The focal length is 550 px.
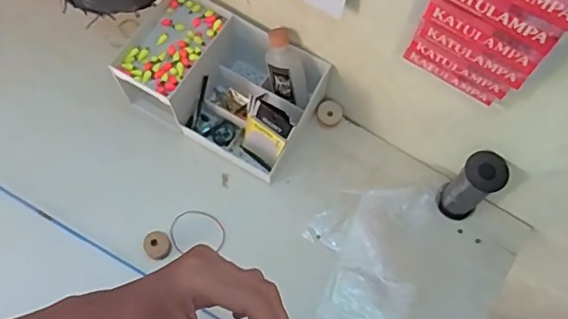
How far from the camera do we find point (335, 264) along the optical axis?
0.678m

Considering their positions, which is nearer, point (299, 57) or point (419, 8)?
point (419, 8)

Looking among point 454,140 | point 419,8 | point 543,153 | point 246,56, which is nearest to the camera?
point 419,8

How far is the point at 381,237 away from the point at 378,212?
0.033 meters

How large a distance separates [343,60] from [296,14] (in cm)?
7.5

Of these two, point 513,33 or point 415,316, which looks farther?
point 415,316

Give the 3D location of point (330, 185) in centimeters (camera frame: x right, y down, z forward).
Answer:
(6.1, 3.4, 71.9)

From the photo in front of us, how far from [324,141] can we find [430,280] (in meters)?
0.227

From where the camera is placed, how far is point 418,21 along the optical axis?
0.477 metres

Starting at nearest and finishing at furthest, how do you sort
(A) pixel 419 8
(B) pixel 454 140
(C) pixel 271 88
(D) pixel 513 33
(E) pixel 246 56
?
(D) pixel 513 33 → (A) pixel 419 8 → (B) pixel 454 140 → (C) pixel 271 88 → (E) pixel 246 56

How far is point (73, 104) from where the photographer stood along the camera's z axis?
757 mm

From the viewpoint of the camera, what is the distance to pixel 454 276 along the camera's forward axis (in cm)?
67.4

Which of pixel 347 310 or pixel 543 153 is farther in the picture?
pixel 347 310

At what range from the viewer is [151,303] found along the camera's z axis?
325mm

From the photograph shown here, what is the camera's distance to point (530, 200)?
0.653m

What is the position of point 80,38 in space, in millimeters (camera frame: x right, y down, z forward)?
(-288, -171, 784)

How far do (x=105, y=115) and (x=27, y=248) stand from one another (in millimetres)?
200

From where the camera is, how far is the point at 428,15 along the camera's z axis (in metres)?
0.457

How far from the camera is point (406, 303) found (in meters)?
0.664

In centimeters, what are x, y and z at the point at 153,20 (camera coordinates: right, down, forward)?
(-16.5, -17.5, 70.0)

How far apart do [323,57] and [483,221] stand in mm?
295

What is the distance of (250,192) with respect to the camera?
2.342 ft

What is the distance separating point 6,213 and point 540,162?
0.653m
